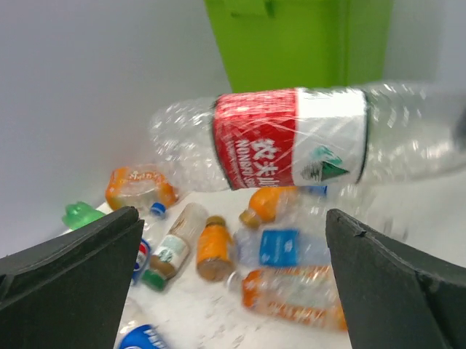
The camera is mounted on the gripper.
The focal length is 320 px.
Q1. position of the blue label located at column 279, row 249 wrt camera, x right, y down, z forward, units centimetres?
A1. 6.1, 11.6, 51.7

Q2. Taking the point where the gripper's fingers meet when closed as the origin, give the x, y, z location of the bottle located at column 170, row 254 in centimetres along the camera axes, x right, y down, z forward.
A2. -12.0, 11.5, 39.5

